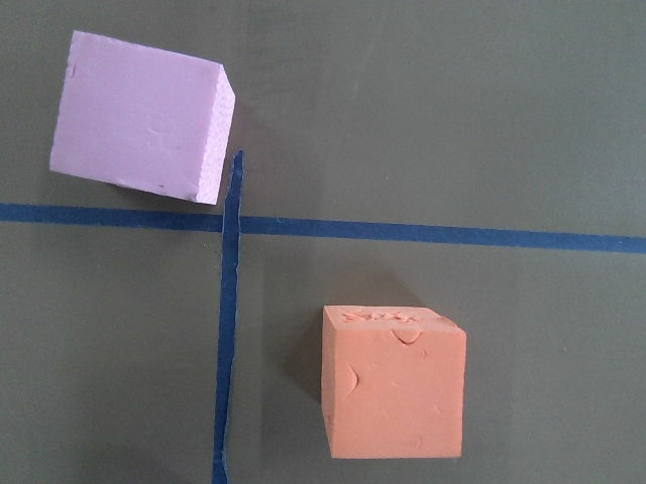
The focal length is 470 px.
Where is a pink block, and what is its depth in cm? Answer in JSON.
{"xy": [146, 111], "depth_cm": 19.7}
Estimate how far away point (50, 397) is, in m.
0.26
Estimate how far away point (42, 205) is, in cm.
25.0
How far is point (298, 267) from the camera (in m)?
0.27
